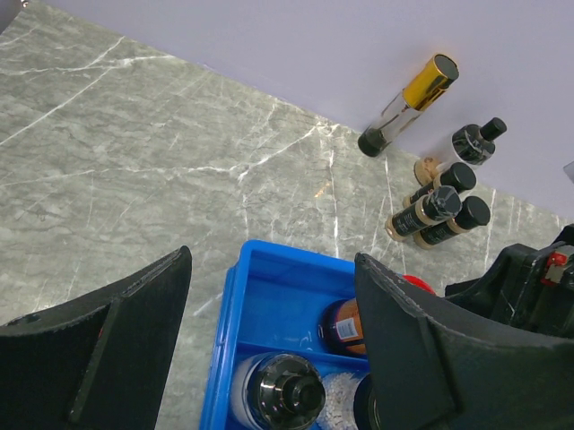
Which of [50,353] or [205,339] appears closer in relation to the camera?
[50,353]

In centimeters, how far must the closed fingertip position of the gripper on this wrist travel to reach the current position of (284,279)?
25.9

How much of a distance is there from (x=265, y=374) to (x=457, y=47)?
1.406 feet

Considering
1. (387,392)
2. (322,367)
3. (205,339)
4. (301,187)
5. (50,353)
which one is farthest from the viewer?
(301,187)

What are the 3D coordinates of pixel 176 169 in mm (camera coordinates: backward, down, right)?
(-428, -58, -134)

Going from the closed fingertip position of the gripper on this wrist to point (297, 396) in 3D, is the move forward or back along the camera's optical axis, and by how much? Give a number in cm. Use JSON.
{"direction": "forward", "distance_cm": 8.9}

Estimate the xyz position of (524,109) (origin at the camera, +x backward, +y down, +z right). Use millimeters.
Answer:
(-487, -151, 335)

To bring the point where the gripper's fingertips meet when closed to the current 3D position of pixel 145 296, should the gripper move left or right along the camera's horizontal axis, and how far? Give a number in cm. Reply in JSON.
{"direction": "left", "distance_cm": 3.5}

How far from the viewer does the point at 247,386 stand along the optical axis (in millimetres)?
270

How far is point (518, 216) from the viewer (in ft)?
2.092

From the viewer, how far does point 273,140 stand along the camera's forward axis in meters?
0.500

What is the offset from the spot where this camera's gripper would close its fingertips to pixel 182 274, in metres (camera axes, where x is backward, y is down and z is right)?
(0.012, 0.005, -0.035)

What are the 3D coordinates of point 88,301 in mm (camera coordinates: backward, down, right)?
(-90, 22, -51)

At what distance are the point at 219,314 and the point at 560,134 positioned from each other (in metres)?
0.547

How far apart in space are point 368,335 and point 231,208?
0.330 meters

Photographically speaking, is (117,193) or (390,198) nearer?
(117,193)

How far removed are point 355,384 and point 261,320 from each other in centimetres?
12.1

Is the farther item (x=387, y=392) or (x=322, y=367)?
(x=322, y=367)

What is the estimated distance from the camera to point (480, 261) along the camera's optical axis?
21.91 inches

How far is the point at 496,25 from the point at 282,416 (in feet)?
1.505

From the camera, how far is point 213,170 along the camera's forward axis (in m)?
0.446

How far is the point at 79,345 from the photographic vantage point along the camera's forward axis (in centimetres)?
7.1

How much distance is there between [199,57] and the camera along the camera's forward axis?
1.624 feet

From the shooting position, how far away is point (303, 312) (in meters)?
0.410

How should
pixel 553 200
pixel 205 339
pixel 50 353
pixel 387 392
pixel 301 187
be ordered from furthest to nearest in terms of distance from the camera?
pixel 553 200 → pixel 301 187 → pixel 205 339 → pixel 387 392 → pixel 50 353

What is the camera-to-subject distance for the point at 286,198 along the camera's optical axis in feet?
1.541
